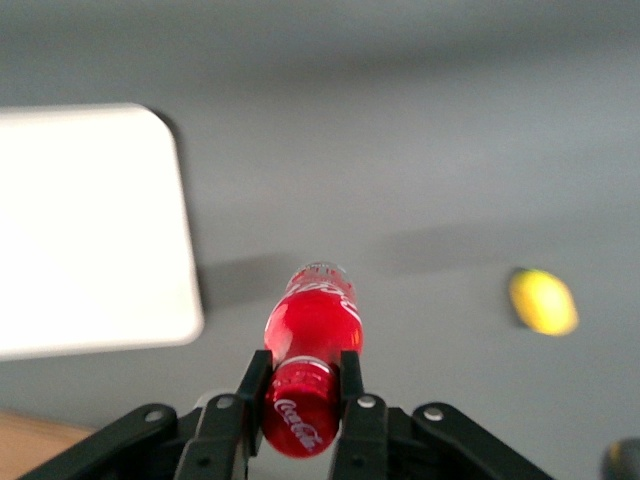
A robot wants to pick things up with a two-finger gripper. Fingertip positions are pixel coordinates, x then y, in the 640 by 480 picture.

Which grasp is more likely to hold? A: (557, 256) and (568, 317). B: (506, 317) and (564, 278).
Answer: B

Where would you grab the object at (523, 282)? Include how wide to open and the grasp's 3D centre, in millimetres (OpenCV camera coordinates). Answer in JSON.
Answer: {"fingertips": [[518, 328], [554, 267]], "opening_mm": 87, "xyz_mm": [260, 71, 470]}

